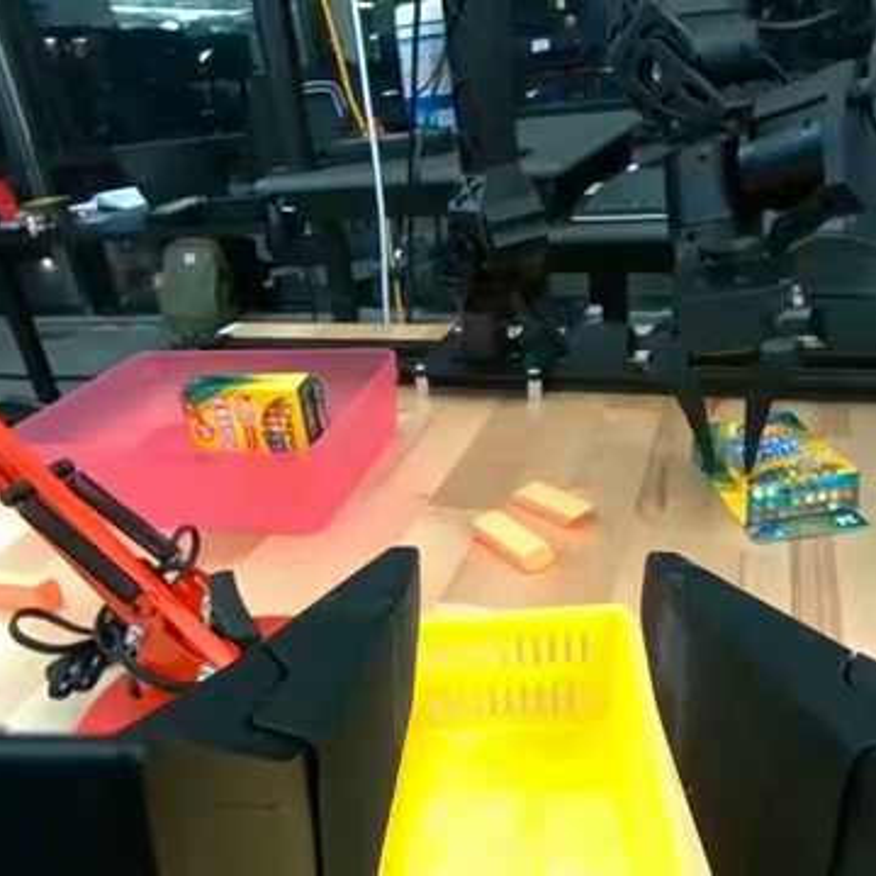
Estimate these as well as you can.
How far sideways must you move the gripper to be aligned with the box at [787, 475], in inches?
7.8 to the right
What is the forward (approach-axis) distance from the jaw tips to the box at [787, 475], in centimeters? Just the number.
36.5
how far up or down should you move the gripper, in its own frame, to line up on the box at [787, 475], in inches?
5.2 down
